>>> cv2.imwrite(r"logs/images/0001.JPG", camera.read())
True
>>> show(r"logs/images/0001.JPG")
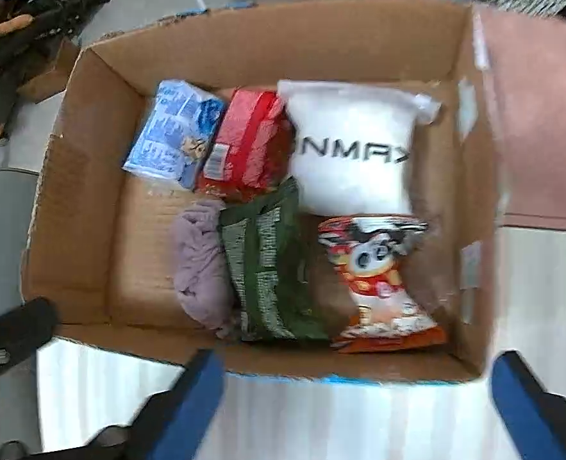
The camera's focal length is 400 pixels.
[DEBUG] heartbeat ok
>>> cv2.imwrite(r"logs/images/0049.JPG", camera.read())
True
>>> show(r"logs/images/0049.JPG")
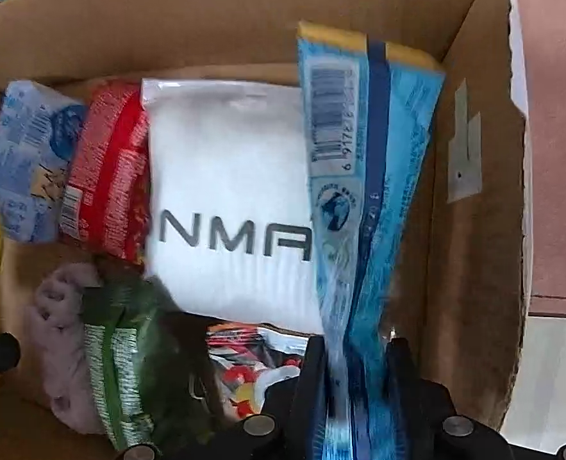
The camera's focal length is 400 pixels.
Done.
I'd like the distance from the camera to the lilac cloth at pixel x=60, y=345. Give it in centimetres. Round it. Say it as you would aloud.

Nineteen centimetres

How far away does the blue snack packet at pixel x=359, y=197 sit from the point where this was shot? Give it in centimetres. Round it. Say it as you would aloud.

Nine centimetres

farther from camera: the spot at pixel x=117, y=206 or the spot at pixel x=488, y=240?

The spot at pixel x=117, y=206

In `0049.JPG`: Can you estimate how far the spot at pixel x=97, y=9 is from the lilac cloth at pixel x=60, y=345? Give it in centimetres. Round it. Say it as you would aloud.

Seventeen centimetres

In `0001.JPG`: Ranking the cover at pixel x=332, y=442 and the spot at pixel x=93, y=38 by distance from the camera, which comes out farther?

The spot at pixel x=93, y=38

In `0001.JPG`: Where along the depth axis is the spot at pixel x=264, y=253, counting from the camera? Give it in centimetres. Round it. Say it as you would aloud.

Twenty-six centimetres

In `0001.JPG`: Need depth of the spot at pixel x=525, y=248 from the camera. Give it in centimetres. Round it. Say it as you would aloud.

Twenty-seven centimetres

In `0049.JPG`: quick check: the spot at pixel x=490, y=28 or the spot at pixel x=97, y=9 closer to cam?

The spot at pixel x=490, y=28

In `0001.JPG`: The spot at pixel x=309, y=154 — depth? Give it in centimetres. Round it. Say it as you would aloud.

Twenty-seven centimetres

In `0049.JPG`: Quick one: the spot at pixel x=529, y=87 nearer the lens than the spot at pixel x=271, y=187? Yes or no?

No

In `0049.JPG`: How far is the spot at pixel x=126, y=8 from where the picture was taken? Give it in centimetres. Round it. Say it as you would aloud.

Fifteen centimetres

